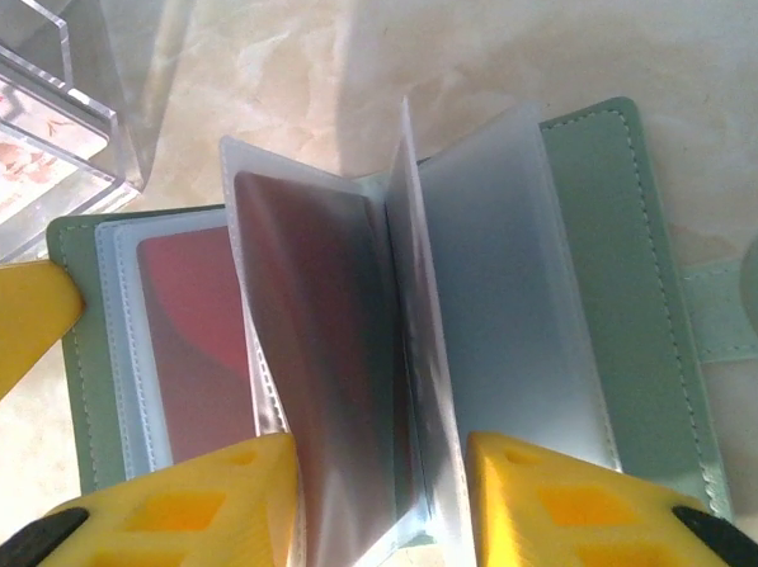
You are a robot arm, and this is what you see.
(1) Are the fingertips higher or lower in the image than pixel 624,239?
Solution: lower
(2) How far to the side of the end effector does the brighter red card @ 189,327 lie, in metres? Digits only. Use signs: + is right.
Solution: -0.048
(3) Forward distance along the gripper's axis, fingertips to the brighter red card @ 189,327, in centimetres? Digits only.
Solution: 3.8
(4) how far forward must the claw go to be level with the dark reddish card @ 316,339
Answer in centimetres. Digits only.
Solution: 1.8
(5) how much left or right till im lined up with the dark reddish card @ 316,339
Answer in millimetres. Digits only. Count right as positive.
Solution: -14
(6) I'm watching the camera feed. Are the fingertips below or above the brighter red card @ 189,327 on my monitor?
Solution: below
